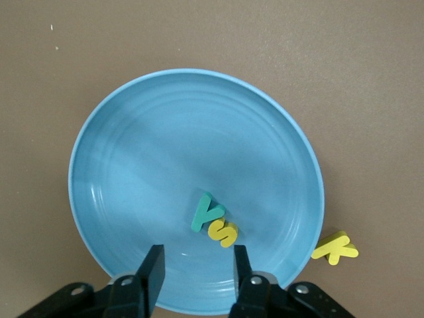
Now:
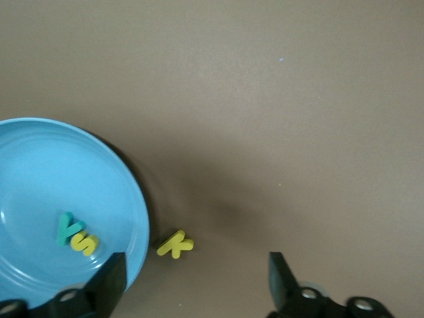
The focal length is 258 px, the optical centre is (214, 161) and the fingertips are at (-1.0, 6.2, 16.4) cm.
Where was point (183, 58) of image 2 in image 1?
out of view
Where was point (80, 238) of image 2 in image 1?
[220, 225]
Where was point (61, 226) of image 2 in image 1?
[199, 209]
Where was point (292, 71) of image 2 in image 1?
out of view
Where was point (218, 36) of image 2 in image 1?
out of view
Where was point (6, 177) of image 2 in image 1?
[145, 140]
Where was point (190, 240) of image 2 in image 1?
[354, 245]
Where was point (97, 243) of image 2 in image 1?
[237, 234]
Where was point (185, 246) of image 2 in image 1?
[348, 251]
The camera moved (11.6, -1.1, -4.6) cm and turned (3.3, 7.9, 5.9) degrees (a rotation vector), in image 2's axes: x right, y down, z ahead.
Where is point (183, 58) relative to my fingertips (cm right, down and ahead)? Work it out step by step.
In image 1: out of view, so can't triangulate
Depth ~ 23.5 cm
Right of the camera = (x - centre x) * depth / focal length = (183 - 214) * 23.5 / 258 = -2.8 cm
Down from the camera = (y - centre y) * depth / focal length = (58 - 161) * 23.5 / 258 = -9.4 cm
Offset = (right, down, depth) - fingertips = (-2.8, -9.4, 23.5) - (-1.0, 6.2, 16.4) = (-1.8, -15.6, 7.1) cm
Is that point where the fingertips would close? no
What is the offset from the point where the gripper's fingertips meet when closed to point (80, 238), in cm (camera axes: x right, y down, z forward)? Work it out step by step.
In image 1: (220, 225)
Lens distortion: small
With the camera's turn undone = (220, 225) rotated by (-3.3, -7.9, -5.9) degrees = (192, 242)
Disparity in x = 192 - 80 = 112 px
Pixels from centre = 192 - 214 = -22 px
Depth = (focal length * move right - pixels from centre * move ahead) / disparity = (258 * 11.6 - (-22) * (-4.6)) / 112 = (2992.8 - 101.2) / 112 = 2891.6 / 112 = 25.8 cm
Right of the camera = (x - centre x) * depth / focal length = (80 - 214) * 25.8 / 258 = -13.4 cm
Down from the camera = (y - centre y) * depth / focal length = (238 - 161) * 25.8 / 258 = 7.7 cm
Offset = (right, down, depth) - fingertips = (-13.4, 7.7, 25.8) - (-1.0, 6.2, 16.4) = (-12.4, 1.5, 9.4) cm
Is that point where the fingertips would close? no
